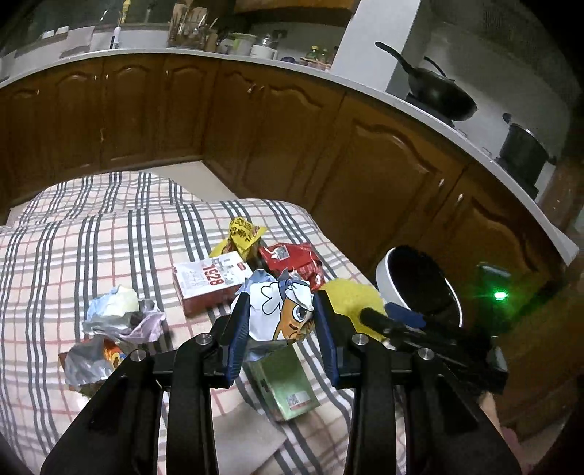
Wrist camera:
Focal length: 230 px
Question: Give me the depth of the crumpled cartoon-print wrapper at x=283, y=310. A rough figure will do. Don't use digits.
Answer: eleven centimetres

Question: Give me the depth of the checked cloth at x=91, y=234. A rough figure will do. Don't use digits.
Answer: twenty-three centimetres

Question: Give me the depth of the spot at x=254, y=196. A rough figure will do. Don't use digits.
Answer: one hundred fourteen centimetres

Question: Give me the depth of the spot at x=175, y=243. A rough figure will do. Don't use digits.
Answer: twenty-seven centimetres

